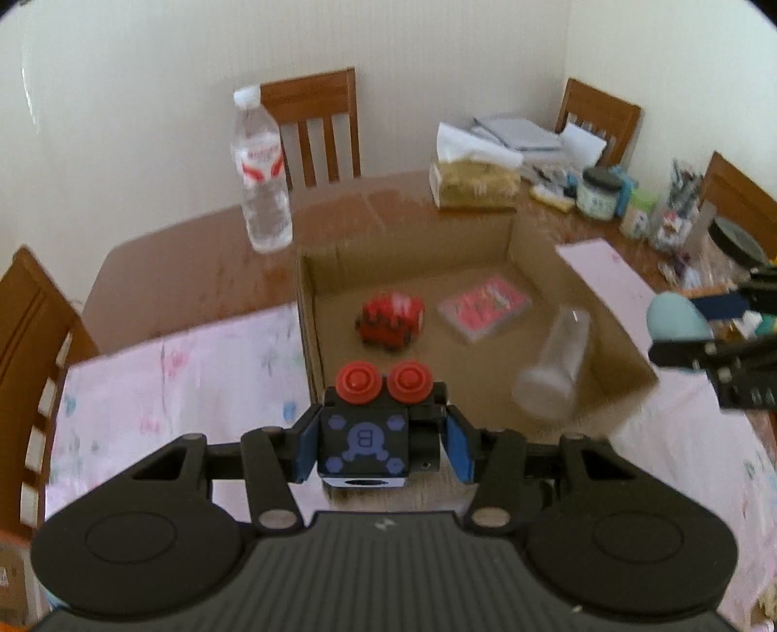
Hey, can you tell me if the red toy truck seen at (389, 321) is wider than 2 cm?
A: Yes
B: No
Answer:
A
Measured from the camera's view, what's the offset of the red toy truck seen at (389, 321) from the cardboard box seen at (438, 259) in left/right, up/down and forward/back?
A: right 5.4 cm, down 6.9 cm, back 8.1 cm
B: left 5.4 cm, down 6.9 cm, back 8.1 cm
C: left 5.4 cm, up 6.9 cm, back 8.1 cm
D: right 5.4 cm, up 6.9 cm, back 8.1 cm
Answer:
B
